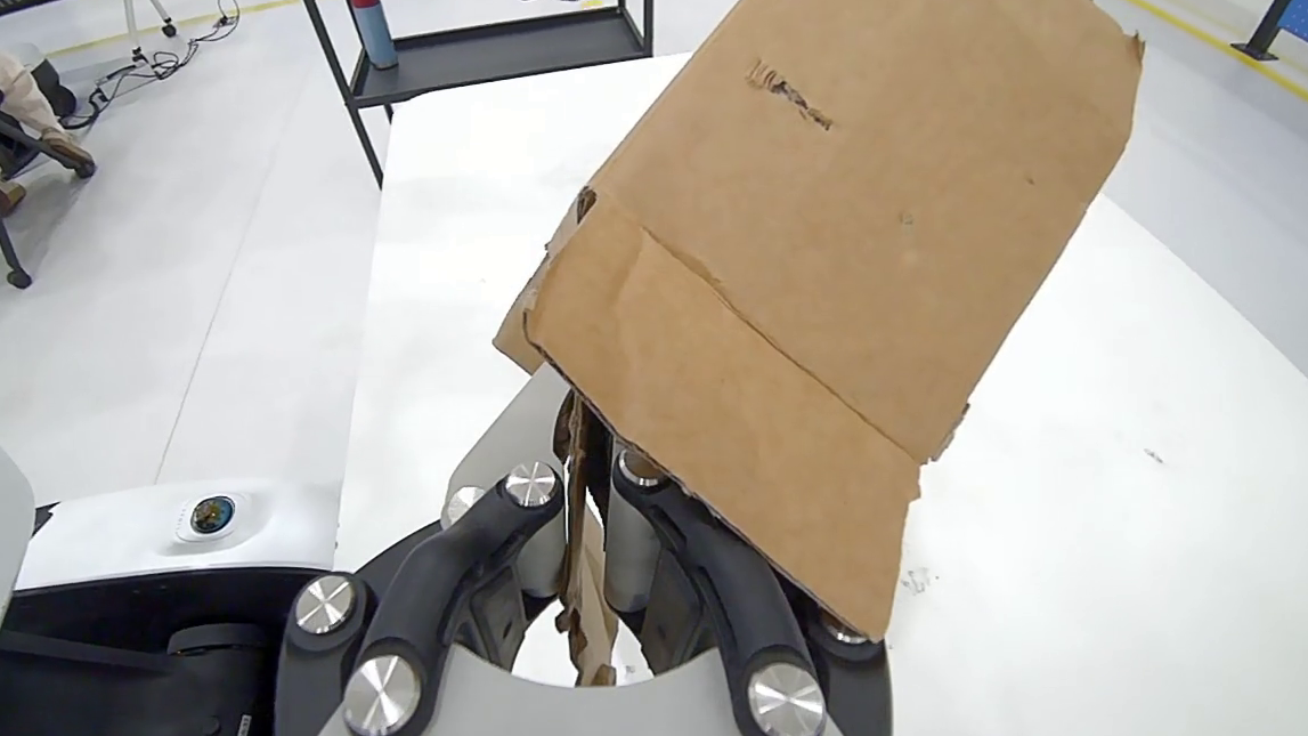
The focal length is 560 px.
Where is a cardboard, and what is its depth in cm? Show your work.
Location: (782, 290)
Opposite edges: (660, 97), (1005, 335)
Apparent span = √((1005 − 660)² + (335 − 97)²) = 419 px
Actual span ≈ 6.6 cm
Distance = focal length × actual span ÷ apparent span = 560 × 6.6 ÷ 419 = 8.8 cm
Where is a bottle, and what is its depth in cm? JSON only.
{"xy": [372, 23], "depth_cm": 123.2}
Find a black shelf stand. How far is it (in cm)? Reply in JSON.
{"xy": [570, 39], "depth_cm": 135.1}
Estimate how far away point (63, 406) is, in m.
1.06
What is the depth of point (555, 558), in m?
0.09
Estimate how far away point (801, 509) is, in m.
0.08
